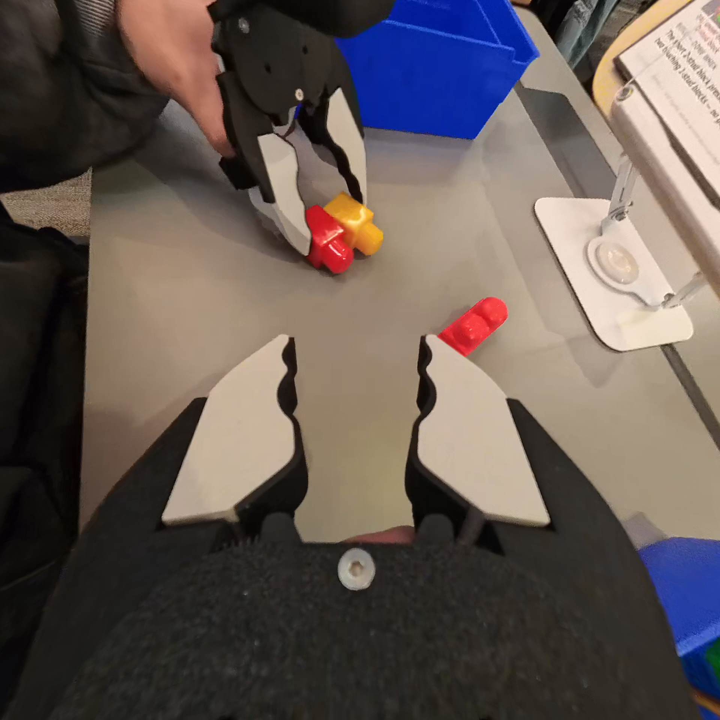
**Question:** depth from camera for the spot at (693, 311)
**Answer:** 40.8 centimeters

**Question:** Estimate the depth separation of the spot at (509, 127) relative to the spot at (300, 385).
**Answer:** 21.2 centimeters

**Question:** What is the distance between the camera and the spot at (404, 343)?
**Answer:** 28.4 centimeters

**Question:** is the spot at (632, 128) closer than 20 centimeters to the camera
Reply YES or NO.
**Answer:** NO

